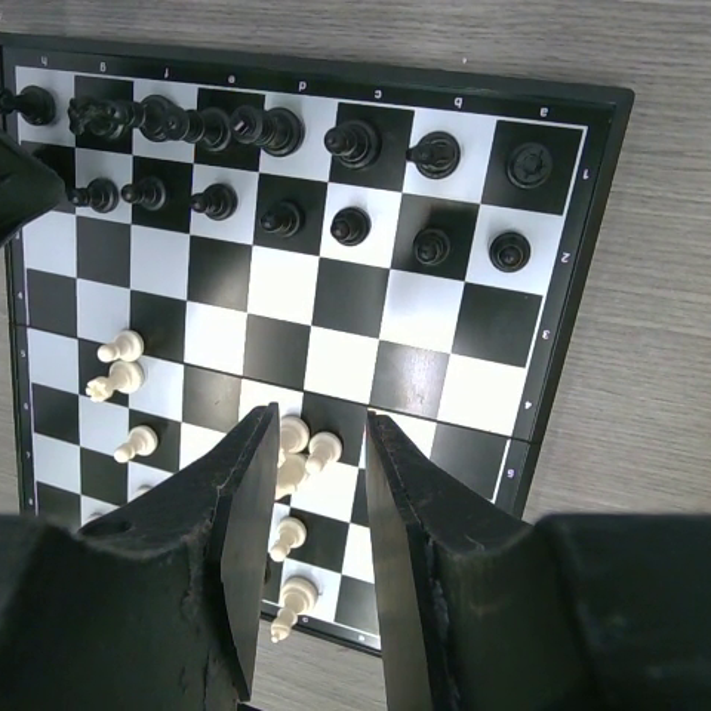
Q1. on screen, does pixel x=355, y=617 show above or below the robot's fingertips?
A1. Below

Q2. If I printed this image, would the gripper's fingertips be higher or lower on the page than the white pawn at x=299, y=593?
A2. Higher

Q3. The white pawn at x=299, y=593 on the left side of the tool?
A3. Yes

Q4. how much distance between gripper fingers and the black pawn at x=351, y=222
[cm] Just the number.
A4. 11.5

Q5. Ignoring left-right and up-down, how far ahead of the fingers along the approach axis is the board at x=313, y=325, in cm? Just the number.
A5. 9.7

